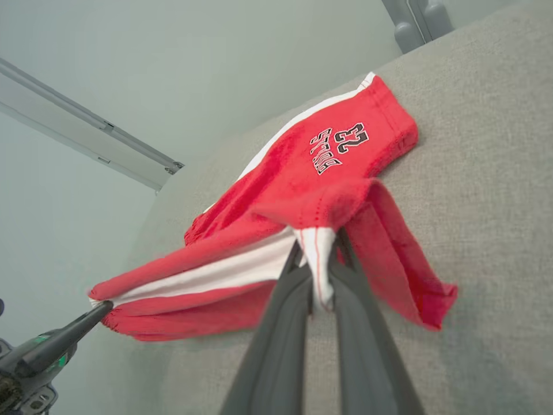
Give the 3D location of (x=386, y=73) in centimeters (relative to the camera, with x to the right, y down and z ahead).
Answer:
(11.5, -14.1, 28.5)

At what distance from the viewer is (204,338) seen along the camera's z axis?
0.279 metres

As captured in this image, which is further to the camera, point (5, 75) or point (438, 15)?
point (5, 75)

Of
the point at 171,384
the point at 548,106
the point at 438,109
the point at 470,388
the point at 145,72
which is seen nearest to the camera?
the point at 470,388

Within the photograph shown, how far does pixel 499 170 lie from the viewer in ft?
0.518

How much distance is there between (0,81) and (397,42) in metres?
1.069

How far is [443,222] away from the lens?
0.168 meters

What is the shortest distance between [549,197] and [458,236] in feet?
0.166

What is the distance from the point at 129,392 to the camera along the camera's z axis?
0.337 metres

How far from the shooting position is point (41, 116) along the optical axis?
937 mm

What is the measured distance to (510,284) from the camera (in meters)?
0.130

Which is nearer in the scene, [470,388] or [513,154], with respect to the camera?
[470,388]

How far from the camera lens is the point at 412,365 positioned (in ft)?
0.481

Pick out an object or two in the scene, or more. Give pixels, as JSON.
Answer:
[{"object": "garment", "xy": [312, 172]}]

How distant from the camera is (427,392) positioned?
0.448 ft

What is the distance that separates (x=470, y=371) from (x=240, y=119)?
2.712 ft

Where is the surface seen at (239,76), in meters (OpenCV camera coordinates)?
(-0.092, -0.329, 0.729)

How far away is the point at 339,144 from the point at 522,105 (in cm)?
14.1
